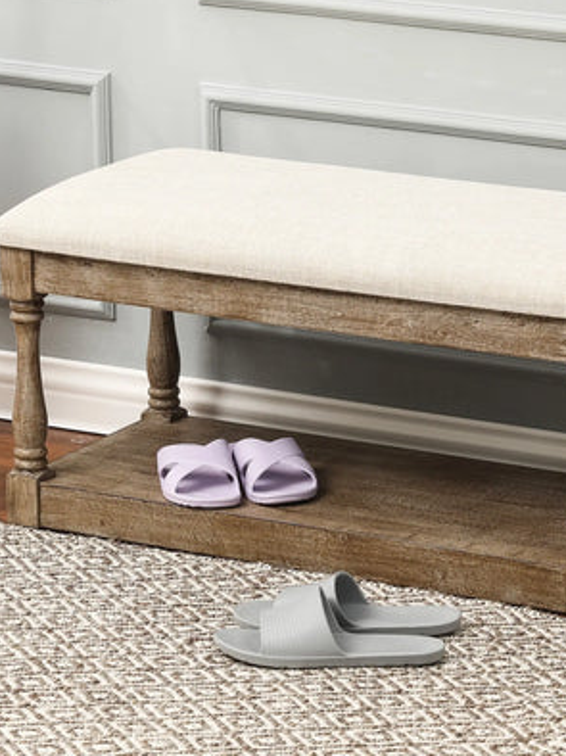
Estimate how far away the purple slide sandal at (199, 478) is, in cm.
528.8
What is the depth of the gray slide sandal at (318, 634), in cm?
457.5
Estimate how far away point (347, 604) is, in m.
4.723
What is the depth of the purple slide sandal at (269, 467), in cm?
528.2
